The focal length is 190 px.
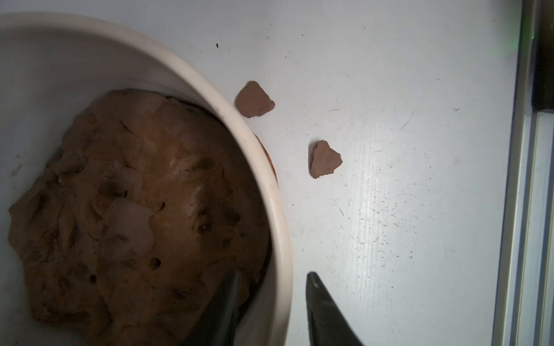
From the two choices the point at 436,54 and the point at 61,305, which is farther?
the point at 436,54

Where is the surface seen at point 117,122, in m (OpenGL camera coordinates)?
(-0.107, 0.029, -0.133)

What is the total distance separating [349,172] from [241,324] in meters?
0.19

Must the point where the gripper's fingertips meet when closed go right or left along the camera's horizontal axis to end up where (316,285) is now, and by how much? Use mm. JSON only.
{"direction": "right", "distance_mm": 18}

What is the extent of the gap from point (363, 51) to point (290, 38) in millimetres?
95

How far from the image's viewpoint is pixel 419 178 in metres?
0.25

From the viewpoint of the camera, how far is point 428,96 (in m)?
0.25

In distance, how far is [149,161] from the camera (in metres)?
0.13

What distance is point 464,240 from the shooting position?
24.7cm

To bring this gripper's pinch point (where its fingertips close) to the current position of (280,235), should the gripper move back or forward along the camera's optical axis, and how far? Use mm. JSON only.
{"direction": "back", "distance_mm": 23}

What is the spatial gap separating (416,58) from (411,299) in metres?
0.29

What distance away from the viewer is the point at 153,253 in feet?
0.44

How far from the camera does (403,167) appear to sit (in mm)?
248

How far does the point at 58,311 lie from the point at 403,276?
0.33 m

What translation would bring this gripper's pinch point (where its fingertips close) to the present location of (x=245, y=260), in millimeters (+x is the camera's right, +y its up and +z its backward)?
(-20, -10, -41)

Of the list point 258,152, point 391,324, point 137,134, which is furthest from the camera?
point 391,324

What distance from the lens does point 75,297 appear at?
135 mm

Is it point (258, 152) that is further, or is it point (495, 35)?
point (495, 35)

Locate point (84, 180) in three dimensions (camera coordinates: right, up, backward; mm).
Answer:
(-136, -7, -139)

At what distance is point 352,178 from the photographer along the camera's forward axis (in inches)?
9.74

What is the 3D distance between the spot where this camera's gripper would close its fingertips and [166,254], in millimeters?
82

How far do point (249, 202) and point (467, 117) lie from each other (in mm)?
302

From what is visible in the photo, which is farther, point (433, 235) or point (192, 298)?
point (433, 235)

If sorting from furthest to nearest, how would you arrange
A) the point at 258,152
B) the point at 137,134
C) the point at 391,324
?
the point at 391,324 > the point at 137,134 > the point at 258,152

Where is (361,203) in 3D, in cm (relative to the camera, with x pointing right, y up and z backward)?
(11.1, -4.1, -24.7)

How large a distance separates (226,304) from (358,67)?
0.28 m

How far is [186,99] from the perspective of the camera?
13.3 centimetres
